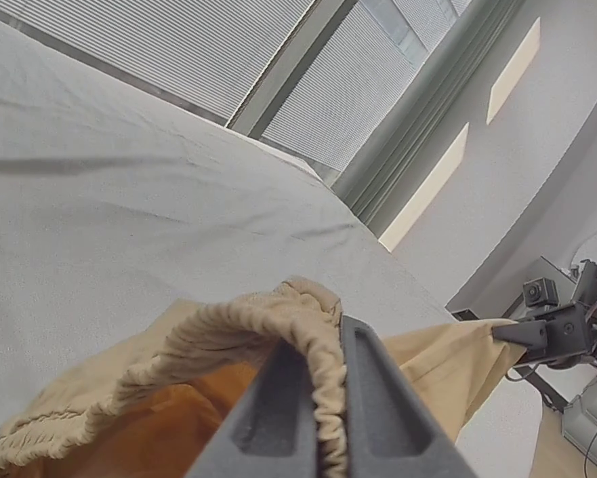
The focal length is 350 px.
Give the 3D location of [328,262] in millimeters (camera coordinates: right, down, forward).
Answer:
(78, 64, 946)

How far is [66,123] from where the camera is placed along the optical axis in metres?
0.61

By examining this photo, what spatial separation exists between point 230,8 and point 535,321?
1.39 metres

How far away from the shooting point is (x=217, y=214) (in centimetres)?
77.0

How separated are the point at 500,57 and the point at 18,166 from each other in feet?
8.19

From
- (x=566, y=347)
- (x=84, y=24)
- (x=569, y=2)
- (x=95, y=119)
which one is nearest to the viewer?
(x=566, y=347)

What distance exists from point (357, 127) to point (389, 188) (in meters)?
0.50

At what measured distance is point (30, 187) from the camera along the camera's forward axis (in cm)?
44.2

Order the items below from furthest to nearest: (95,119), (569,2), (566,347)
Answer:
(569,2) → (95,119) → (566,347)

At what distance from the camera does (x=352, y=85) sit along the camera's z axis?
1.67 m

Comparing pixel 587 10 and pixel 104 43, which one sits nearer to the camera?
pixel 104 43

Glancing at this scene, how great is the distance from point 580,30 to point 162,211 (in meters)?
2.53

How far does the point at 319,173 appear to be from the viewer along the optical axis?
1.99 m

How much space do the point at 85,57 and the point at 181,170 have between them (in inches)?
26.39

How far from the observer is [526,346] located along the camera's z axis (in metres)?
0.31

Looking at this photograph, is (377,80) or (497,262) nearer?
(377,80)

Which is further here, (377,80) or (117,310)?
(377,80)

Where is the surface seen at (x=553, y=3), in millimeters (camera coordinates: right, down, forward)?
(1730, -1470, 1630)

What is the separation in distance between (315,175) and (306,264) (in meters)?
0.89

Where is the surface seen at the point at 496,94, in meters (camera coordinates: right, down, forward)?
(1.273, -0.864, 1.905)

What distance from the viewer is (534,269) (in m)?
2.08

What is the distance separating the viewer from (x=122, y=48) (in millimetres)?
1065

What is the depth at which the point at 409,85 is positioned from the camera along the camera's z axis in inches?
71.32
